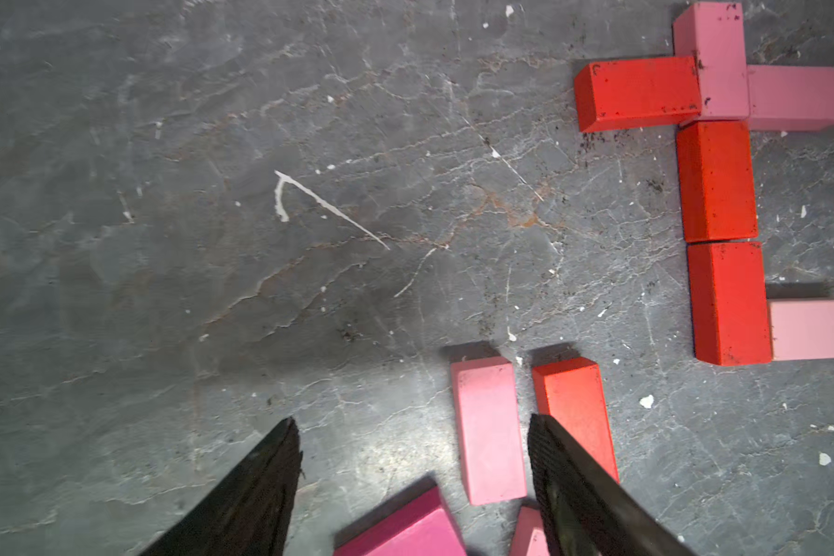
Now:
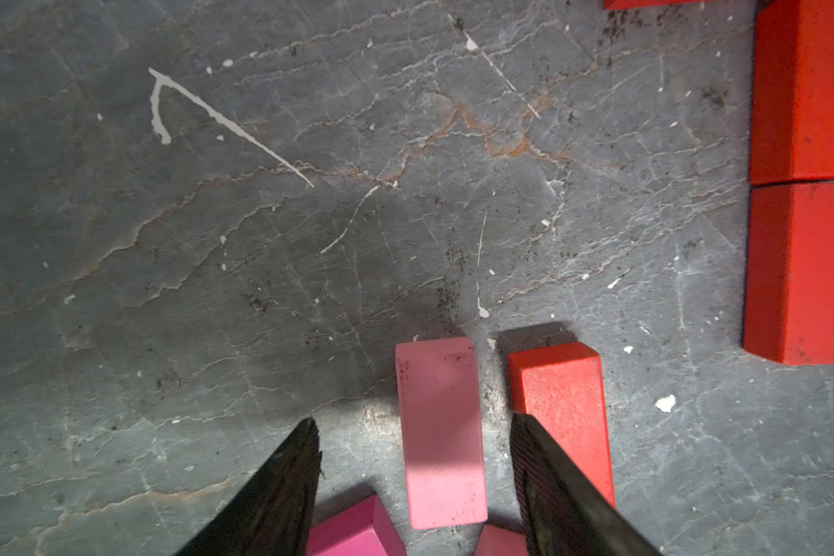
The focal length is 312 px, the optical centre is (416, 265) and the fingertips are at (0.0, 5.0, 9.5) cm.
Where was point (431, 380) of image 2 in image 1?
[477, 390]
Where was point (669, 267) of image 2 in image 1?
[639, 300]
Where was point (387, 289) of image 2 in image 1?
[442, 322]
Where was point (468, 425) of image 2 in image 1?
[508, 422]
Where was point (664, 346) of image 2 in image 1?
[641, 358]
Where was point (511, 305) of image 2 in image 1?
[531, 331]
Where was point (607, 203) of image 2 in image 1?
[592, 257]
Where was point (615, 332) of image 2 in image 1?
[606, 349]
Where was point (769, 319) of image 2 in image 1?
[709, 335]
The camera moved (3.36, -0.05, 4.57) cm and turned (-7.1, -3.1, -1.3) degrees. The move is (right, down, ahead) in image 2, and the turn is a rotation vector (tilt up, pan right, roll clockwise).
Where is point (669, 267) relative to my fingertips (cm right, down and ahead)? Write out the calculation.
Match in image 1: (639, 300)
Lens distortion: small
With the camera's turn undone = (639, 300) rotated by (7.1, 3.1, 1.3) degrees = (663, 267)
Parallax in x = 663 − 669 = -6 px, too small to triangulate
Depth by eye ≈ 12.2 cm
Right of the camera = (x − centre x) × depth ÷ focal length = (669 − 416) × 12.2 ÷ 312 = 9.9 cm
Down from the camera = (y − centre y) × depth ÷ focal length = (267 − 265) × 12.2 ÷ 312 = 0.1 cm
Offset = (right, down, depth) − fingertips = (9.9, 0.1, 12.2) − (0.0, 5.0, 9.5) = (9.9, -4.9, 2.7) cm
Is that point where the fingertips would close? no
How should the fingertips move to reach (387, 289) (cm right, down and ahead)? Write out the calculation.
Match in image 1: (442, 322)
Lens distortion: small
With the camera's turn undone = (442, 322) rotated by (7.1, 3.1, 1.3) degrees = (458, 284)
Parallax in x = 458 − 387 = 71 px
Pixels from centre = 458 − 416 = 42 px
Depth = (focal length × move right − pixels from centre × move ahead) ÷ parallax = (312 × 3.36 − 42 × 4.57) ÷ 71 = (1048.32 − 191.94) ÷ 71 = 856.38 ÷ 71 = 12.1 cm
Right of the camera = (x − centre x) × depth ÷ focal length = (387 − 416) × 12.1 ÷ 312 = -1.1 cm
Down from the camera = (y − centre y) × depth ÷ focal length = (289 − 265) × 12.1 ÷ 312 = 0.9 cm
Offset = (right, down, depth) − fingertips = (-1.1, 0.9, 12.1) − (0.0, 5.0, 9.5) = (-1.1, -4.1, 2.6) cm
Is that point where the fingertips would close? no
